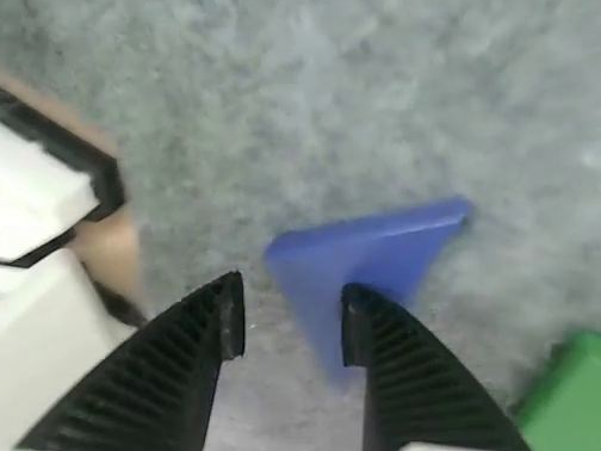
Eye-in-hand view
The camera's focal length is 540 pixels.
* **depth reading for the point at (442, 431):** 3.4 inches
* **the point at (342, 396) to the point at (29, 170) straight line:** 4.2 inches
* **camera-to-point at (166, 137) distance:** 5.0 inches
